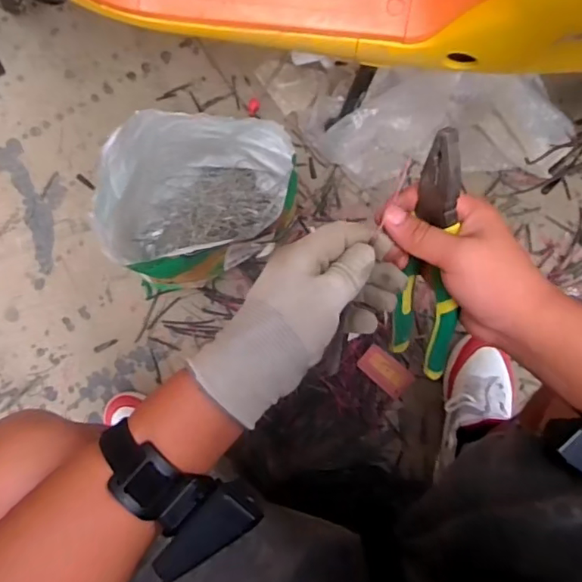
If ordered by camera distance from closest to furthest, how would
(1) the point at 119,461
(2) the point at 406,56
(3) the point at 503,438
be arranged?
(1) the point at 119,461 → (3) the point at 503,438 → (2) the point at 406,56

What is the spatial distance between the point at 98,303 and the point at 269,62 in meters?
0.504

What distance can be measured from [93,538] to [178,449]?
0.076 m

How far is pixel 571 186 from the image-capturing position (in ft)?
2.920

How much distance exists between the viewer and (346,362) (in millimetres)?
859

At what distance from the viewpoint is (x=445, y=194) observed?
0.356m

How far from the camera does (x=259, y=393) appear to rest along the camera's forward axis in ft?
1.115

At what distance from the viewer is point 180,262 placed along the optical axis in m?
0.671

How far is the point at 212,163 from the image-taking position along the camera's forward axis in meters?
0.811

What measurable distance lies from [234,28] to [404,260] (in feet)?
1.455

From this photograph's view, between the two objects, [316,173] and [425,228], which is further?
[316,173]

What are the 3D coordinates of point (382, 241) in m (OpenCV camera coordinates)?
(0.063, -0.034, 0.367)

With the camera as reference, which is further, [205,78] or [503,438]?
[205,78]

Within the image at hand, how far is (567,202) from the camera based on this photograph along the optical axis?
893 mm

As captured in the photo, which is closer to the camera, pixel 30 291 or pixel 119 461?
pixel 119 461

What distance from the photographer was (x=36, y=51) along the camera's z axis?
0.913 metres

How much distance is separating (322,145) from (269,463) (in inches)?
20.82

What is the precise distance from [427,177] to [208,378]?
0.197 m

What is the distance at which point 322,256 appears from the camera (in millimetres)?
365

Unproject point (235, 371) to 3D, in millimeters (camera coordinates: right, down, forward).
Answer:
(-34, 49, 324)

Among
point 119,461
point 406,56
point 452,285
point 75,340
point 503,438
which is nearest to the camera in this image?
point 119,461

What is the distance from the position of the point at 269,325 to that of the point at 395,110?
647 mm

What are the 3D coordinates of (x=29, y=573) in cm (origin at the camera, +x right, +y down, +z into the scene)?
(-15.2, 16.5, 30.9)
